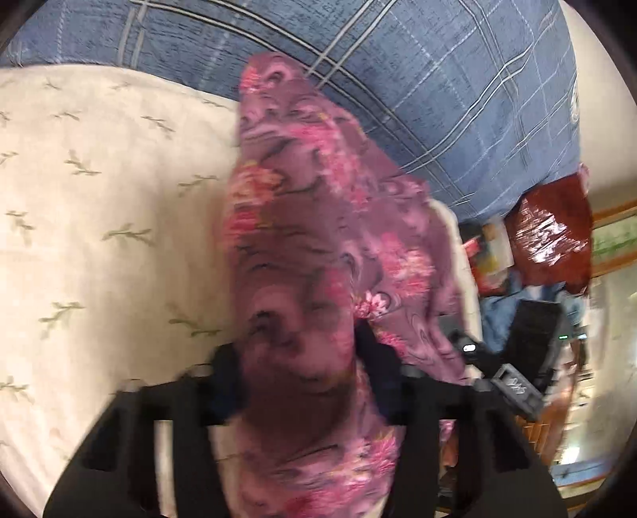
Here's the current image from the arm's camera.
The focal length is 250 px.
how much behind the point at column 372, row 106 is the point at column 436, row 155
No need to be exact.
Answer:
approx. 7 centimeters
Which is at less depth: the point at column 170, row 347 or the point at column 139, row 430?
Answer:
the point at column 139, row 430
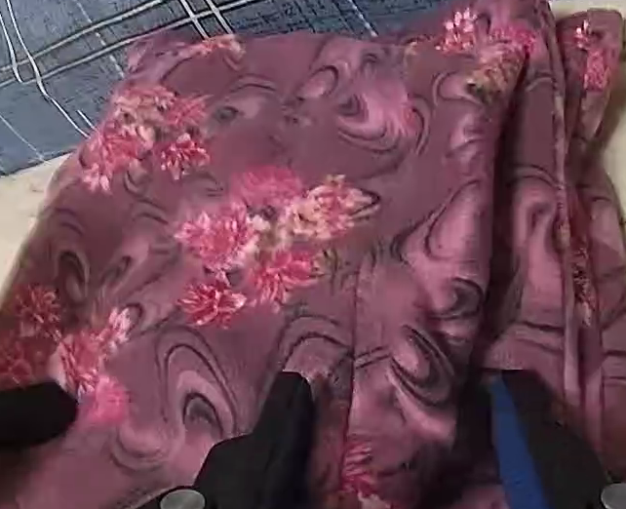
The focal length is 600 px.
how much behind the point at column 577, row 476 is the point at column 405, row 104
No need to be exact.
Answer:
approx. 8 centimeters
Which is at less depth: the point at column 274, row 150 or the point at column 566, row 97?
Answer:
the point at column 566, row 97
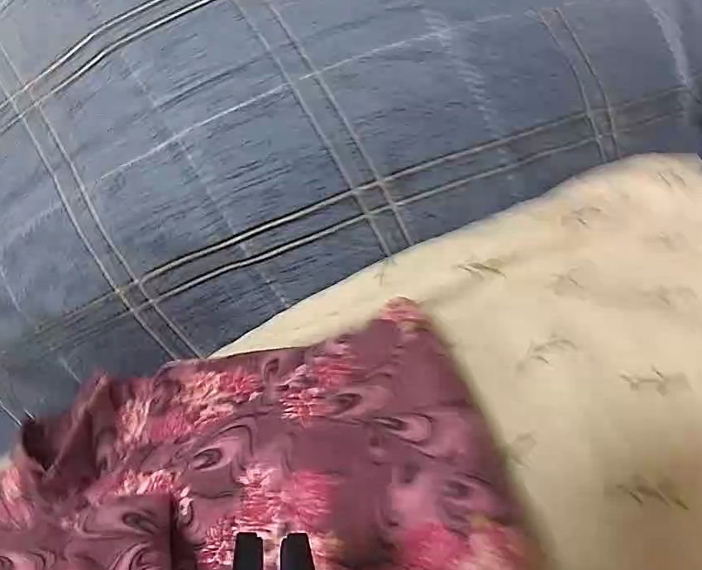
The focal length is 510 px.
how much behind the point at column 677, row 268 is the point at column 85, row 139
No need to be exact.
Answer:
approx. 8 centimeters
Which is at less depth: the point at column 93, row 393 or the point at column 405, row 471?
Answer:
the point at column 405, row 471
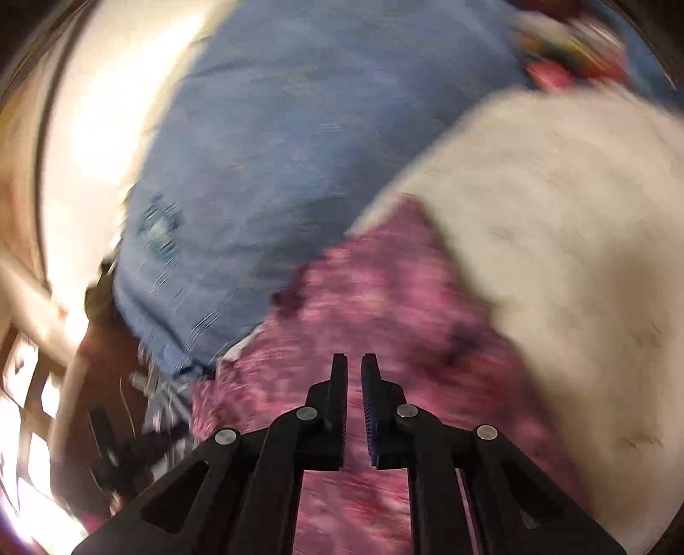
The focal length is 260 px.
how much behind the point at column 331, row 424 is the point at column 410, row 392
No need to be exact.
Answer:
approx. 6 centimeters
Which is at less depth: the point at column 526, row 357 or the point at column 417, row 387?
Answer:
the point at column 526, row 357
